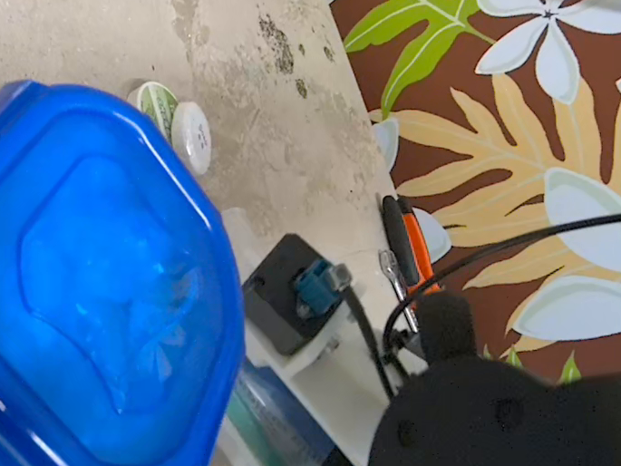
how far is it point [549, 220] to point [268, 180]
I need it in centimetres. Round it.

About 35 centimeters

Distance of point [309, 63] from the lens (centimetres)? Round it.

About 62 centimeters

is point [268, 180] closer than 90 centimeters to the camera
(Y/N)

Y

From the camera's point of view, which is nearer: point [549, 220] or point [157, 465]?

Point [157, 465]

